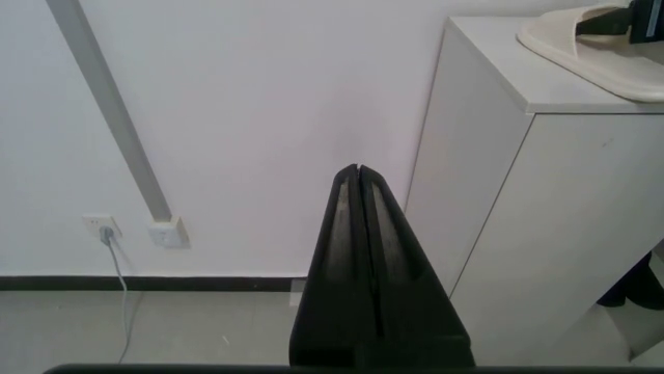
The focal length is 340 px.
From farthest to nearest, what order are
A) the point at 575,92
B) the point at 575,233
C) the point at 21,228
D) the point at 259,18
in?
1. the point at 21,228
2. the point at 259,18
3. the point at 575,233
4. the point at 575,92

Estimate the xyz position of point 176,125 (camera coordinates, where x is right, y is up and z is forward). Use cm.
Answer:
(-29.6, 13.2, 65.0)

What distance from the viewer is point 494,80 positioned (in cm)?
37.8

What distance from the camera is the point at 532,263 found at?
0.48 meters

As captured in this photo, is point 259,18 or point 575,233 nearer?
point 575,233

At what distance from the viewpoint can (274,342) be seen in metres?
0.92

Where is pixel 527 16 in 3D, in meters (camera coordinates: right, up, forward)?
(0.332, 0.296, 0.550)

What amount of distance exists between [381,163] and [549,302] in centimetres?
39.7

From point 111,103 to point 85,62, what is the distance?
7.4cm

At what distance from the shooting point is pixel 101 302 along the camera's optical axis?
96.0cm

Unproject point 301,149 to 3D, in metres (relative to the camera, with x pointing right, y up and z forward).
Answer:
(-0.057, 0.091, 0.693)

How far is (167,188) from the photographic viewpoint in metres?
0.75

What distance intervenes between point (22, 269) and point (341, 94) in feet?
3.31

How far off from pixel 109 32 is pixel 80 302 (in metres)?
0.80

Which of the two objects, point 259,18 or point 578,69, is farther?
point 259,18

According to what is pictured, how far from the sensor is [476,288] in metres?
0.52

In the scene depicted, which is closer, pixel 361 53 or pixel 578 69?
pixel 578 69

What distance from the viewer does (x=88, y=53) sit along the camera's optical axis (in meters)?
0.55

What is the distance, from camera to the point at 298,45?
56.3cm

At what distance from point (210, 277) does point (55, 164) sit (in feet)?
1.51

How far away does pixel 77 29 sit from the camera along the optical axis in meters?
0.53

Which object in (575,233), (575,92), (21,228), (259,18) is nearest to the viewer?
(575,92)

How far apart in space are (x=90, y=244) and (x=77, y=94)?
438 millimetres
